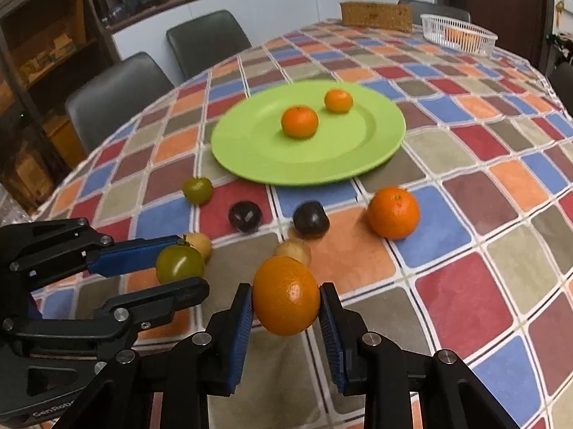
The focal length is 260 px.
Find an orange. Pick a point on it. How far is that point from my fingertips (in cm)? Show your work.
Where the fingertips would meet: pixel (288, 292), depth ≈ 12.9 cm
Orange: pixel (285, 295), depth ≈ 10.2 cm
Forward = object depth − fingertip depth = 10.2 − 12.9 = -2.7 cm
Right of the fingertips ≈ -0.1 cm
Down from the fingertips ≈ -0.6 cm
Total distance = √(forward² + right² + down²) = √((-2.7)² + (-0.1)² + (-0.6)²) = 2.8 cm
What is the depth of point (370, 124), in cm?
26.9
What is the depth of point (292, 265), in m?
0.113
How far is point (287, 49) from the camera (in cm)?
56.0
